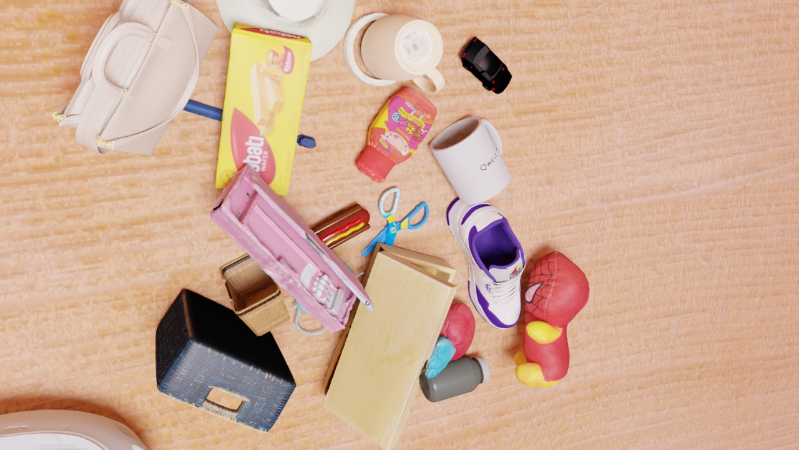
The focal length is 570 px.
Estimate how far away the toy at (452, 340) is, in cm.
90.0
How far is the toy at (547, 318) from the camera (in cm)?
92.9
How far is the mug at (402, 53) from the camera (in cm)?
72.7
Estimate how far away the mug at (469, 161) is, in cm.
84.1
